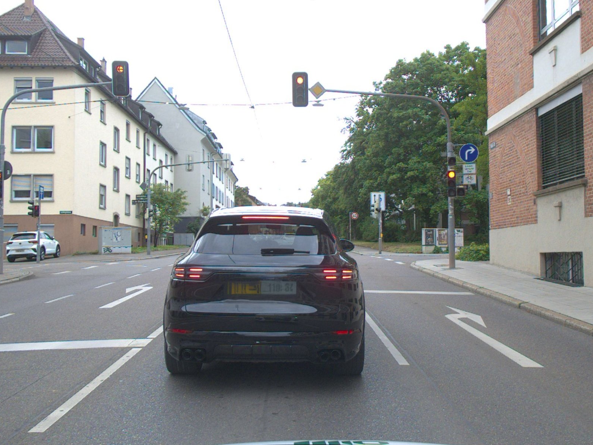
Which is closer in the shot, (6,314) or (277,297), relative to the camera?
(277,297)

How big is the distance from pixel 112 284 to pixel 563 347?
1231 centimetres

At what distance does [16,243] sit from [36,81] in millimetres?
10868

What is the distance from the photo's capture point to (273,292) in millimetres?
5264

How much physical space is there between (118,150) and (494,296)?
39.1 m

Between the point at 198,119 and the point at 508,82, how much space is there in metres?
55.9

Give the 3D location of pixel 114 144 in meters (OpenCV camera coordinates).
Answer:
(-13.73, -5.64, 45.37)

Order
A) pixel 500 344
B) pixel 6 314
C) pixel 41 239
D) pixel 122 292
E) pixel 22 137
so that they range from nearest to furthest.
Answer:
pixel 500 344 → pixel 6 314 → pixel 122 292 → pixel 41 239 → pixel 22 137

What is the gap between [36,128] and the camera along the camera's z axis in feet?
123

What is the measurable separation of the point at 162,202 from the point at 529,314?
45.4m

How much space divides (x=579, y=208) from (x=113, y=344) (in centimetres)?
1084

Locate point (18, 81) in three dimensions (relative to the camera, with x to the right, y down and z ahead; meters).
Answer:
(-17.29, -8.34, 37.55)

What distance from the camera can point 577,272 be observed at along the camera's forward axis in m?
14.4

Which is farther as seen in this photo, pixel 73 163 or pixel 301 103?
pixel 73 163

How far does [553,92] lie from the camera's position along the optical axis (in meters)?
14.8

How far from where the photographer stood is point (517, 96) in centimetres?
1744

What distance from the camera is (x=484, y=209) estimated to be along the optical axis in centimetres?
4563

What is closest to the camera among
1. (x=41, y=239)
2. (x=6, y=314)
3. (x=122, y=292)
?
(x=6, y=314)

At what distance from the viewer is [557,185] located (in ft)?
49.3

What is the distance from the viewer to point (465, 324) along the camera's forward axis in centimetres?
933

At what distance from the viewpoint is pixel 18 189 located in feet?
122

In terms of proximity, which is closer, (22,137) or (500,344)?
(500,344)

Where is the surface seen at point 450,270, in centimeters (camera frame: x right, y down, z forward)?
(478, 142, 1849)
